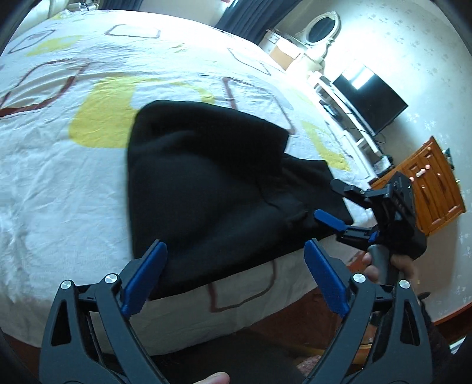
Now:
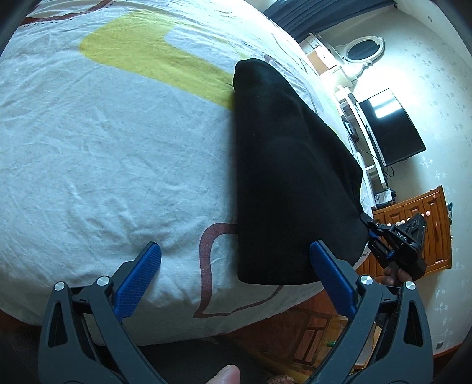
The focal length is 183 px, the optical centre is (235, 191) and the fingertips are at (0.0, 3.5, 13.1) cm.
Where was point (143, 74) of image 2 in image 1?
[126, 147]
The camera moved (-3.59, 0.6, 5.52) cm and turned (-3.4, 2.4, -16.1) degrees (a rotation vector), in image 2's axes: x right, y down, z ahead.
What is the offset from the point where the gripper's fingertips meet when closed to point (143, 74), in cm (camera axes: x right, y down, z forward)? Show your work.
In image 1: (126, 147)
Lens distortion: too large to triangulate
Estimated depth ≈ 12.9 cm
Right of the camera ≈ -8.6 cm
Down from the camera ≈ -11.0 cm
From the fingertips = (right, down, depth) - fingertips = (-8.6, -11.0, 12.9) - (0.0, 3.5, 13.1) = (-8.6, -14.5, -0.2) cm
Between the fingers? no
